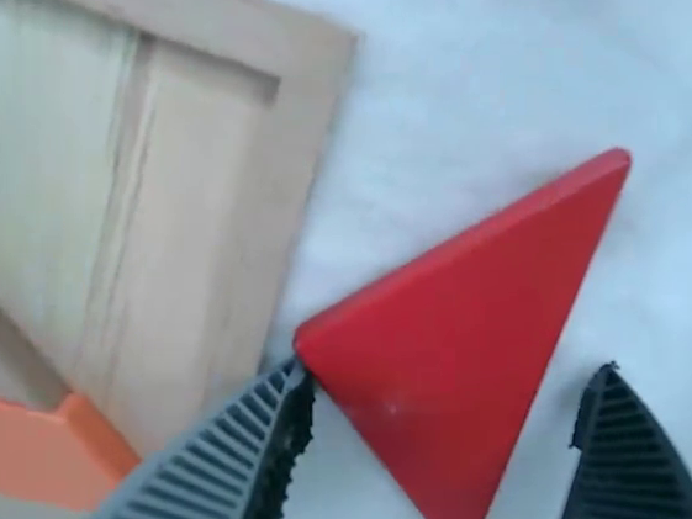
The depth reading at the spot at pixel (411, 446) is 118 mm.
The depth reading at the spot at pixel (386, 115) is 99 mm.
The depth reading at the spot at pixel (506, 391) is 113 mm.
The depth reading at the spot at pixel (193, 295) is 110 mm.
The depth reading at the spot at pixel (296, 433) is 108 mm.
